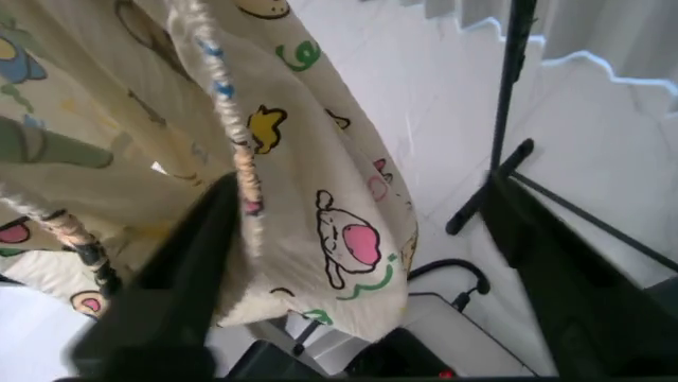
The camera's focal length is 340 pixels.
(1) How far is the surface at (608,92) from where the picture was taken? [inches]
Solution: The camera is 43.5 inches from the surface at (608,92).
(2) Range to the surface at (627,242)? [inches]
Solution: Approximately 35.0 inches.
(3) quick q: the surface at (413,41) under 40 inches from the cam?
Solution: Nope
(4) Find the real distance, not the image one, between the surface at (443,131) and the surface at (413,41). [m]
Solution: They're about 0.494 metres apart.
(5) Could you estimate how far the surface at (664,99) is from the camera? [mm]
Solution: It's about 1033 millimetres away.
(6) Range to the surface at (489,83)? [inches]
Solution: Maybe 49.5 inches.
